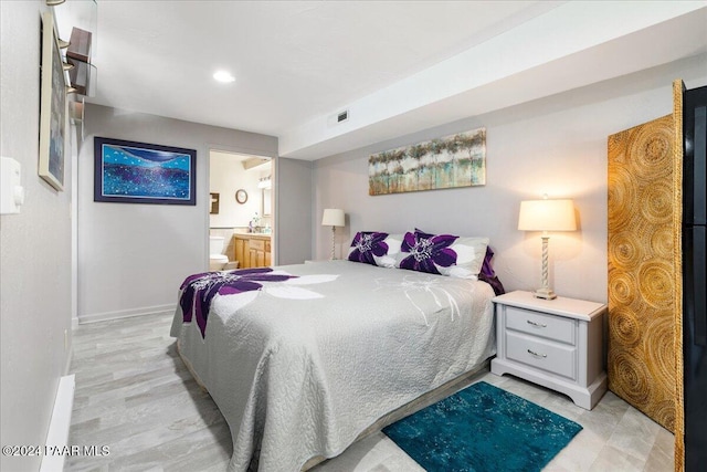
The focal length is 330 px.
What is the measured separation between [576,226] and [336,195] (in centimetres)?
323

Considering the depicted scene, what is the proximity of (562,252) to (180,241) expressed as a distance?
4259 mm

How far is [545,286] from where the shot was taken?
2480 millimetres

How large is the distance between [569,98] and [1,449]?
3.43 m

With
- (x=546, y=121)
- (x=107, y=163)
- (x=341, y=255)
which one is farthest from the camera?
(x=341, y=255)

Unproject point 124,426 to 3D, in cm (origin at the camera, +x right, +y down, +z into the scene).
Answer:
(-128, 106, 182)

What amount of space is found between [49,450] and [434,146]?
352 cm

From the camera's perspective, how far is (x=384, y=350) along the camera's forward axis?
172 centimetres

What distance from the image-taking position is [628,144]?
2115 mm

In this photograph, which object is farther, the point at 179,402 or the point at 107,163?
the point at 107,163

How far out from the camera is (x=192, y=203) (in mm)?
4340

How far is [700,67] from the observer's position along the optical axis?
6.40 ft

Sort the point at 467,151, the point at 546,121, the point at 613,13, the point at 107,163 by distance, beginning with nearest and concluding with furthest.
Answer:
1. the point at 613,13
2. the point at 546,121
3. the point at 467,151
4. the point at 107,163

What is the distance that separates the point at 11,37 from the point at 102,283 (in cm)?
370

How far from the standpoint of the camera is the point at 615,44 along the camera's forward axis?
1835 millimetres

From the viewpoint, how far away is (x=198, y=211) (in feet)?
14.4

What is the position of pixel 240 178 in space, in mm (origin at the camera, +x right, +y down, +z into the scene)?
(-2492, -1264, 7195)

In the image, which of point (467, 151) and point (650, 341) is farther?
point (467, 151)

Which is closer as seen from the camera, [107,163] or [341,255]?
[107,163]

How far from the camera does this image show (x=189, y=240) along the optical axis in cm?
433

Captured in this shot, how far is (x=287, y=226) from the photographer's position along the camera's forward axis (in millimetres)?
5176

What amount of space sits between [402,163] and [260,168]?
14.2ft

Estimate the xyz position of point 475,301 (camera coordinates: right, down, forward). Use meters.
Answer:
(0.88, 0.47, 2.36)
